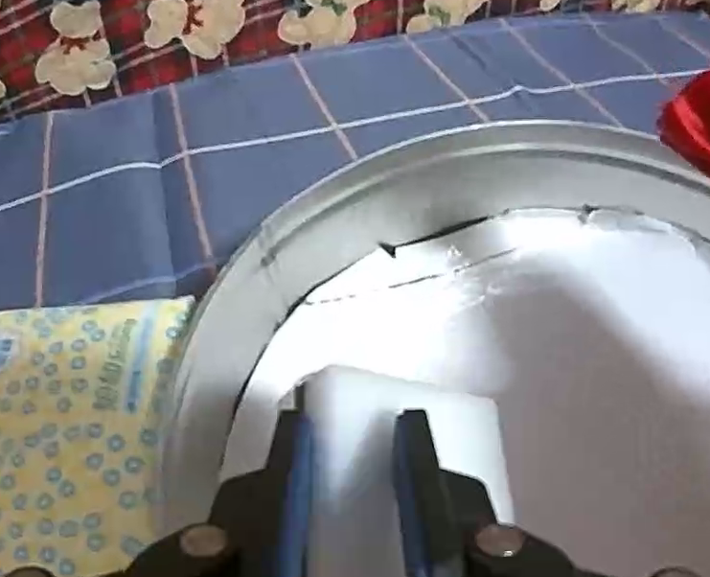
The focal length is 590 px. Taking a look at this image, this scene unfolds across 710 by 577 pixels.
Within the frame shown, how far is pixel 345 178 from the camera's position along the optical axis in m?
0.207

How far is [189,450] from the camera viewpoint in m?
0.151

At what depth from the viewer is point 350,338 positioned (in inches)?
8.87

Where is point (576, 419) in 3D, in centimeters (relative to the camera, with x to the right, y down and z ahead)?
(8.2, 4.8, 20.2)

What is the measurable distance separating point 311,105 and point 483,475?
286mm

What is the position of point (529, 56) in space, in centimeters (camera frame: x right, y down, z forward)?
(13.3, -17.7, 40.9)

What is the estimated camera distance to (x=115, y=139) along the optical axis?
33.8 cm

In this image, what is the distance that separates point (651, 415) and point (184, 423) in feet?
0.549

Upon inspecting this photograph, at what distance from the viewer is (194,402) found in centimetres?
15.7

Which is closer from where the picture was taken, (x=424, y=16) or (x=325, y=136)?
(x=325, y=136)

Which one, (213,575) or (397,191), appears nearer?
(213,575)

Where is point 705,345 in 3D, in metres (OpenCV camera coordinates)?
(0.149, 0.025, 0.216)

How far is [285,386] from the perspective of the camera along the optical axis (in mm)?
208

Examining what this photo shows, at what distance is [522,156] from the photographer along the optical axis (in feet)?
0.786

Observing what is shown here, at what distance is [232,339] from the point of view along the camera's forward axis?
187 millimetres

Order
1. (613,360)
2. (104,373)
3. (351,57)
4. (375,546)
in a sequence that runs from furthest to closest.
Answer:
(351,57) → (613,360) → (104,373) → (375,546)

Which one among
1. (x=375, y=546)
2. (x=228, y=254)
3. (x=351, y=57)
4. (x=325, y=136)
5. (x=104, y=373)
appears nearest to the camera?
(x=375, y=546)

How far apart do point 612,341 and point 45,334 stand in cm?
21.1

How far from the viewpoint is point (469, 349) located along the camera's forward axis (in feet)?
0.740

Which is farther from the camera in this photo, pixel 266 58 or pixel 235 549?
pixel 266 58

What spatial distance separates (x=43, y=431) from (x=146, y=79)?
0.316 m

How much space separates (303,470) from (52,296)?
0.207 meters

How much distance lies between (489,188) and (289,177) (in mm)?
112
